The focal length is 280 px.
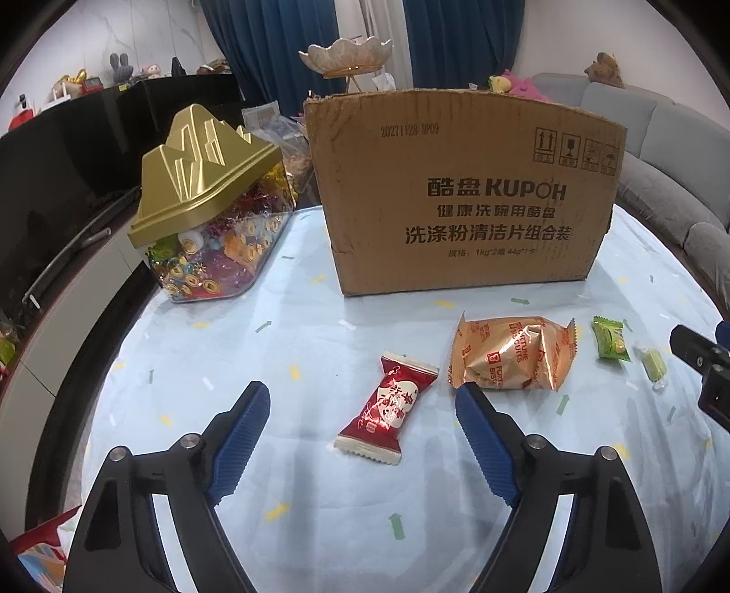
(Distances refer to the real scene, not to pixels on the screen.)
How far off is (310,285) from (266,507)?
0.589 ft

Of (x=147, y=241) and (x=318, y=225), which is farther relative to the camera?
(x=318, y=225)

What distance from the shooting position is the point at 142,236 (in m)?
0.195

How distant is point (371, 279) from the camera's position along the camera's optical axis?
0.210 m

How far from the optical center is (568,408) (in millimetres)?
129

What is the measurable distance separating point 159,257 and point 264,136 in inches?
12.19

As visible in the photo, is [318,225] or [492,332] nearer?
[492,332]

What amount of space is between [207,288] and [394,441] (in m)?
0.216

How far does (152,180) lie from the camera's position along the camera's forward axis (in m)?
0.178

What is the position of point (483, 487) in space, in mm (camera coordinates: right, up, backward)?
(61, -89, -111)

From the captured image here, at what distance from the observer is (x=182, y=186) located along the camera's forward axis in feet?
0.604

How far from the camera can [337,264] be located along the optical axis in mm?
202

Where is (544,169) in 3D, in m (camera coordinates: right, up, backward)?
(0.118, 0.091, -0.136)

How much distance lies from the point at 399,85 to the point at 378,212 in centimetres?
258.1

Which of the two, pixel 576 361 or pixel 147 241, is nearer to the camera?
pixel 576 361

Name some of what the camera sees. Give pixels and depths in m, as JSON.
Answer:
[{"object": "gold lid", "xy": [205, 201], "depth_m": 0.184}, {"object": "orange-gold packet", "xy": [510, 354], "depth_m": 0.131}, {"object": "cardboard box", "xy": [460, 192], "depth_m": 0.156}, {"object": "red wrapped candy", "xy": [378, 411], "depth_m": 0.135}]

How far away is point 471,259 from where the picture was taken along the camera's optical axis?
0.636 feet

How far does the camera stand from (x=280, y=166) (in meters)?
0.317
